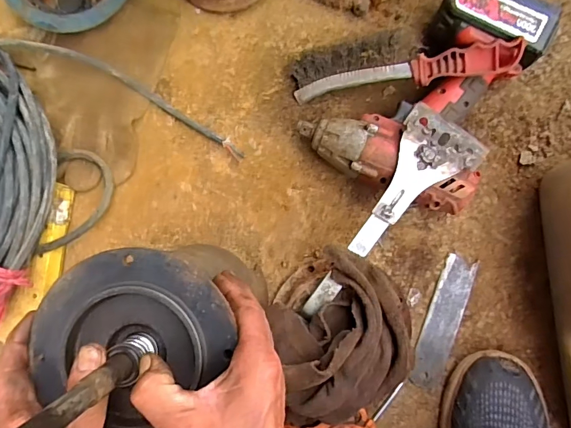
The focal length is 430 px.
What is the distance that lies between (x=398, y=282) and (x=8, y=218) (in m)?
0.410

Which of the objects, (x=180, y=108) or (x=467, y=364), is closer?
(x=467, y=364)

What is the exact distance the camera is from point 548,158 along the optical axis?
1.552 feet

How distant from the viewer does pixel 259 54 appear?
0.492m

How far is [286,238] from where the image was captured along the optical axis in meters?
0.489

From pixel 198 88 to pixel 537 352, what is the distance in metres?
0.490

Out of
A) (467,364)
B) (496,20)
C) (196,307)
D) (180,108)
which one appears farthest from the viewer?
(180,108)

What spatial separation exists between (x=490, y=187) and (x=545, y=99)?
0.381 ft

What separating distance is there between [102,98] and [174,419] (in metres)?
0.375

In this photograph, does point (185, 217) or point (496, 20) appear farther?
point (185, 217)

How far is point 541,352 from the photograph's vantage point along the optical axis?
483 millimetres

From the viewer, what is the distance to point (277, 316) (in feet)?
1.362

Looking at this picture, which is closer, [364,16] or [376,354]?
[376,354]

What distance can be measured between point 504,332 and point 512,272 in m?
0.067

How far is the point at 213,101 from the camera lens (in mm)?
498

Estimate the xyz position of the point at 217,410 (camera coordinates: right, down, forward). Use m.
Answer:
(-0.041, 0.117, 0.254)

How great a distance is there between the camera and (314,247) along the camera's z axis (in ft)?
1.592

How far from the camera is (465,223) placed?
47.8 centimetres

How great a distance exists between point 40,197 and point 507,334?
0.518 metres

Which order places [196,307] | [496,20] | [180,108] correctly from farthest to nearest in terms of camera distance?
[180,108] → [496,20] → [196,307]

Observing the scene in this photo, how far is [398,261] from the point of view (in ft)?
1.573

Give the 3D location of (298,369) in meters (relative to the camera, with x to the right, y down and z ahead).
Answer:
(0.011, 0.138, 0.379)

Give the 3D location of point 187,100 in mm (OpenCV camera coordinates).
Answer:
(-114, -133, 498)
